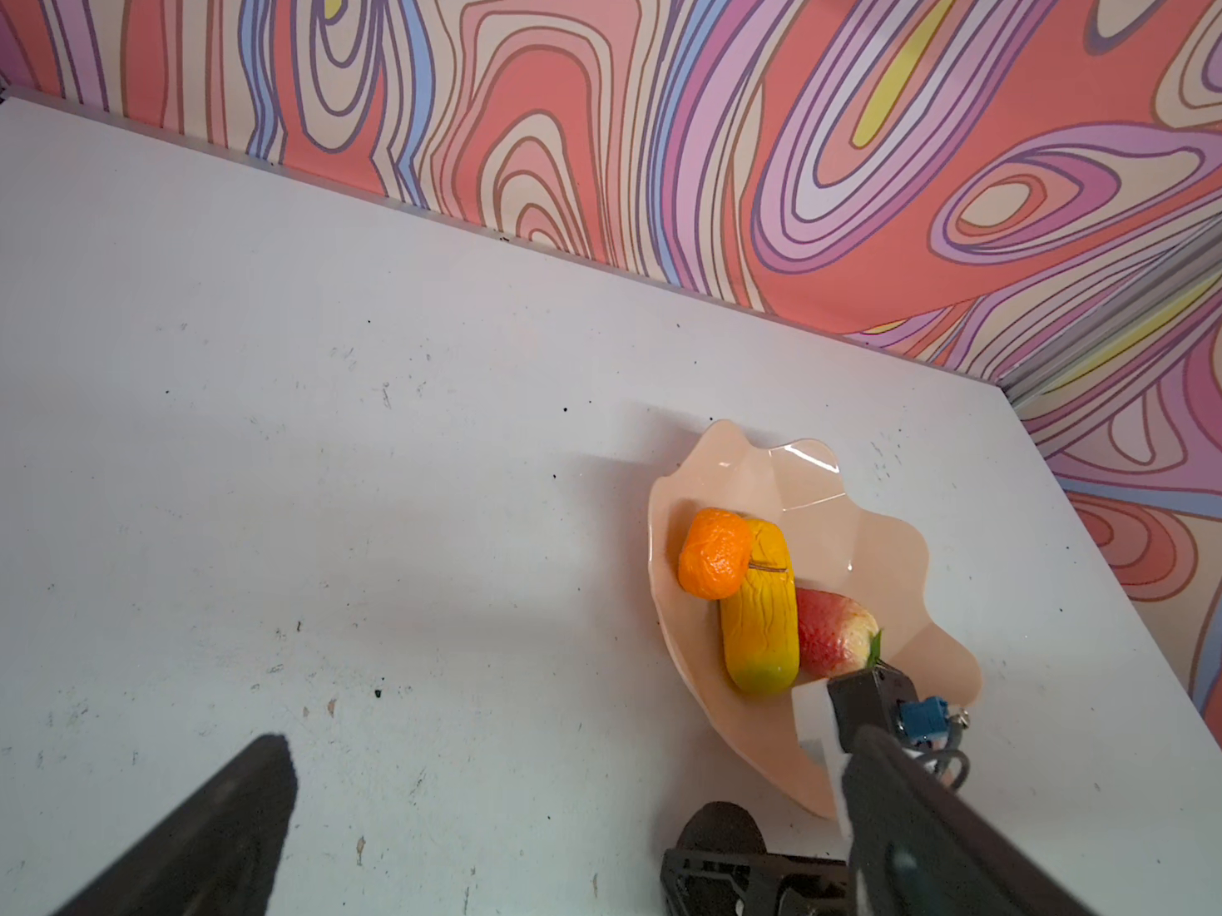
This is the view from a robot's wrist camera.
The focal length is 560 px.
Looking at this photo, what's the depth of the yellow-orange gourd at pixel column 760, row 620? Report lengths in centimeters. About 36.5 cm from the camera.
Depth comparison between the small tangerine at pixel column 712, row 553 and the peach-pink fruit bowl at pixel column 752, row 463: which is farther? I think the peach-pink fruit bowl.
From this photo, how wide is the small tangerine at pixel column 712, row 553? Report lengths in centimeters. About 4.5 cm, judging by the image.
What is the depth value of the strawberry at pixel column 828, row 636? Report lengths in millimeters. Close to 376 mm.
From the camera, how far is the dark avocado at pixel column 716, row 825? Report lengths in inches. About 12.2 in.
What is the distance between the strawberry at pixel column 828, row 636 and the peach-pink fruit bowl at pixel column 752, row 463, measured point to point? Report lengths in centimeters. Just about 13.0 cm.
